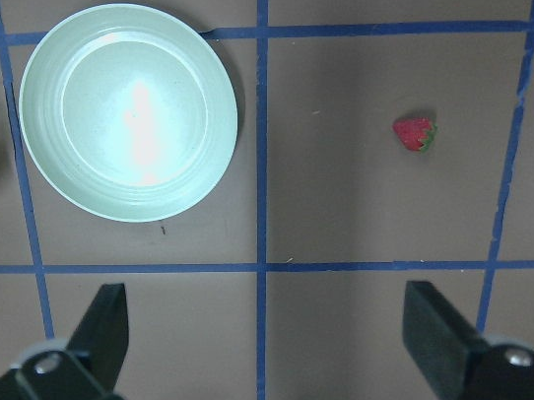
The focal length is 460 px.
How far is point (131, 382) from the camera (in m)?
0.540
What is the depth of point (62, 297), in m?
0.504
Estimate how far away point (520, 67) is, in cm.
41.5
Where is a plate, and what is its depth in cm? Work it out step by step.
Location: (128, 106)
Endpoints: (128, 4), (128, 221)
Apparent span = 221 - 4 = 217 px
Physical span ≈ 19.5 cm
Distance from the camera = focal length × physical span / apparent span = 460 × 19.5 / 217 = 41.3 cm
